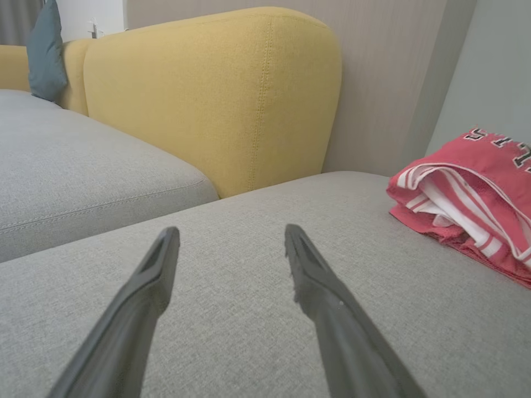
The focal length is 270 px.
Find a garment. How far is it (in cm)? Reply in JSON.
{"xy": [485, 204], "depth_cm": 26.9}
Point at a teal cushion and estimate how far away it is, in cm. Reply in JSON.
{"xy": [47, 52], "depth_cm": 132.8}
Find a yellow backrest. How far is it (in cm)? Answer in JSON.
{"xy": [208, 100], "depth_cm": 60.2}
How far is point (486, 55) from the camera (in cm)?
63.8
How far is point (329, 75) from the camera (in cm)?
60.7
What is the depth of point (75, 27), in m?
2.037
